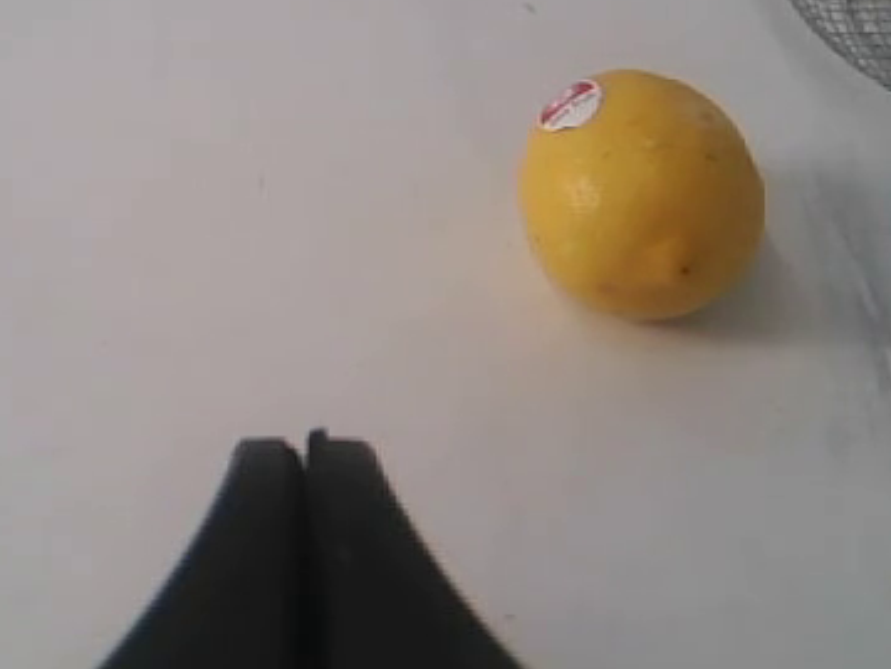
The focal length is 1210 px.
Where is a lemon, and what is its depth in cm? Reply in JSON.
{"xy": [639, 172], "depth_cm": 26.8}
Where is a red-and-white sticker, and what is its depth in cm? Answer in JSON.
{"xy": [577, 102], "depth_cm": 28.7}
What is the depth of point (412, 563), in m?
0.09
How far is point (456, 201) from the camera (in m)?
0.33
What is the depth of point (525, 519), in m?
0.26
